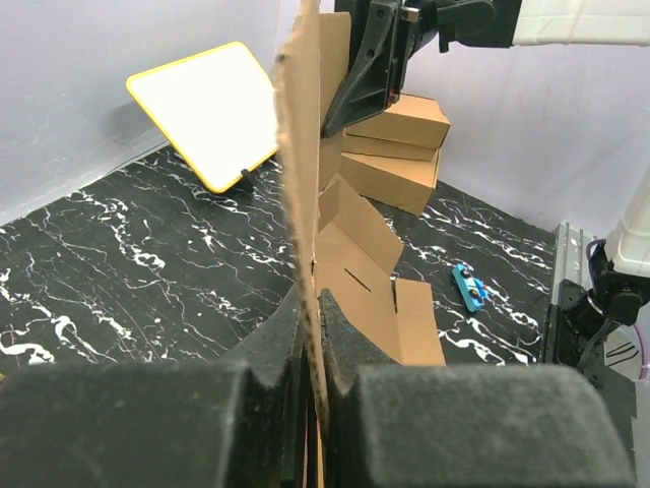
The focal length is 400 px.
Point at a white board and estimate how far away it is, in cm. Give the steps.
Position in the image: (210, 102)
Opposite edges: (181, 60), (259, 163)
Size in the image = √((259 − 181)² + (163 − 60)²) = 129 px
Real size ≈ 20.9 cm
Depth = focal length × real size / size in the image = 400 × 20.9 / 129 = 64.8 cm
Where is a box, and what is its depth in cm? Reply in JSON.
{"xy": [355, 144], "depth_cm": 71.2}
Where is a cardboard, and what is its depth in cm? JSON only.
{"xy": [416, 121], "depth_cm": 69.3}
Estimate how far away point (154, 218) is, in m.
0.590
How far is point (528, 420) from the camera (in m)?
0.031
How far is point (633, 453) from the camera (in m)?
0.486
